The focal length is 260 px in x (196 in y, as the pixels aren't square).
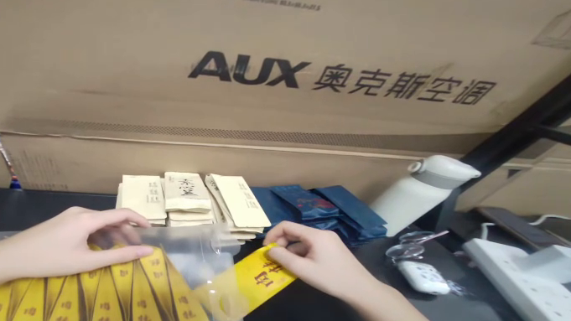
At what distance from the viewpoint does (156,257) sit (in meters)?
0.217

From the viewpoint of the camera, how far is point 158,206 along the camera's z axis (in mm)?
298

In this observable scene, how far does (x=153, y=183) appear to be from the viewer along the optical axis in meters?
0.345

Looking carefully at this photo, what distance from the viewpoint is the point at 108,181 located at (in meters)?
0.357

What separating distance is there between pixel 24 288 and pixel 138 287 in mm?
95

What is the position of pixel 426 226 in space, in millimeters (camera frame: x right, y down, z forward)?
(245, 168, 585)

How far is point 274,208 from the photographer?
0.407 m

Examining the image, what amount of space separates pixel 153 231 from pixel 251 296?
152 mm

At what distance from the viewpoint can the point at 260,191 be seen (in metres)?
0.445

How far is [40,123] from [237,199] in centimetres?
28.8

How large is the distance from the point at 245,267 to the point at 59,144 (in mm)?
322

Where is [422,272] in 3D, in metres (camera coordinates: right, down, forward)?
(0.178, 0.203, 0.411)

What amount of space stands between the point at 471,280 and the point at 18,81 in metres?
0.698

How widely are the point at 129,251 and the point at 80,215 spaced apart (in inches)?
2.42

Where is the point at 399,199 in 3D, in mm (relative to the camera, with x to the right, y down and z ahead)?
(162, 83, 479)

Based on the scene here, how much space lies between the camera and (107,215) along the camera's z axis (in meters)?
0.196

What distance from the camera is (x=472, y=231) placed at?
0.701m

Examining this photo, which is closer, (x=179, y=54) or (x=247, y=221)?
(x=179, y=54)

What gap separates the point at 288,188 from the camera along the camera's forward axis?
46.2cm
